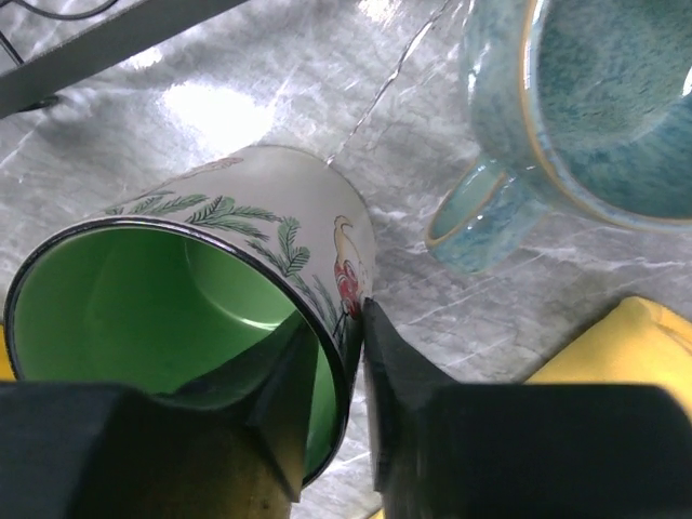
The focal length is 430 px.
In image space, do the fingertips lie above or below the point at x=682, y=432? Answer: Above.
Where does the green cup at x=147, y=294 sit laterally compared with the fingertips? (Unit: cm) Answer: 7.3cm left.
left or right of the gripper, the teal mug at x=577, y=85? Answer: Right.
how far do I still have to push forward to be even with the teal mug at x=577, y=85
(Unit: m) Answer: Approximately 0.079m.
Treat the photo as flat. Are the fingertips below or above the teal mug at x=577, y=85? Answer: Below.
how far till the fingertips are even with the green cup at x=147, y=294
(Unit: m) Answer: Approximately 0.009m.
